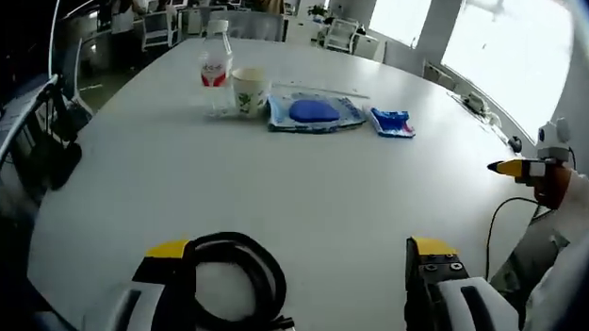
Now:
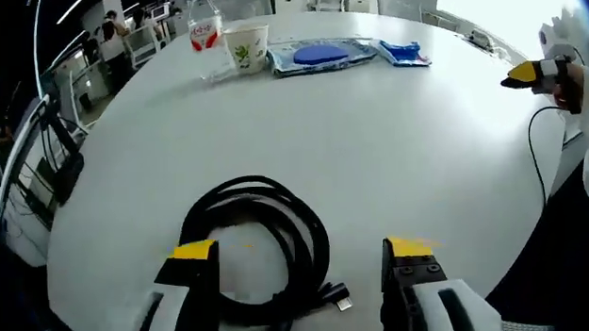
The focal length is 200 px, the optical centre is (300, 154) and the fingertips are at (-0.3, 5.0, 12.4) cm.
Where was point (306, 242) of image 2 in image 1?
[270, 284]
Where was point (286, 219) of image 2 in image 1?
[257, 265]
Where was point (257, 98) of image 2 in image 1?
[250, 149]
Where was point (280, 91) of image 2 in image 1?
[270, 146]
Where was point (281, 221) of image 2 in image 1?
[253, 265]
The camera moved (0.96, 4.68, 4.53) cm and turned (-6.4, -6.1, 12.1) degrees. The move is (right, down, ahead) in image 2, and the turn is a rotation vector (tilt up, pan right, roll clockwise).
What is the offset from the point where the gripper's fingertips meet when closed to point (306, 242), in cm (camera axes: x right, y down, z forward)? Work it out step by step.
Match in image 1: (270, 284)
Lens distortion: too large to triangulate
Depth ≈ 12.9 cm
Right of the camera ≈ 0.4 cm
Down from the camera ≈ 6.1 cm
Offset = (right, down, depth) − fingertips = (0.4, 6.1, 12.9) − (-0.3, 5.0, 12.4) = (0.7, 1.1, 0.5) cm
Between the fingers? maybe
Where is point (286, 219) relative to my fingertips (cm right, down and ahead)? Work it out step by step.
Match in image 1: (257, 265)
Lens distortion: too large to triangulate
Depth ≈ 13.5 cm
Right of the camera = (x − centre x) × depth / focal length = (286 − 300) × 13.5 / 200 = -0.9 cm
Down from the camera = (y − centre y) × depth / focal length = (219 − 154) × 13.5 / 200 = 4.4 cm
Offset = (right, down, depth) − fingertips = (-0.9, 4.4, 13.5) − (-0.3, 5.0, 12.4) = (-0.6, -0.6, 1.1) cm
Between the fingers? maybe
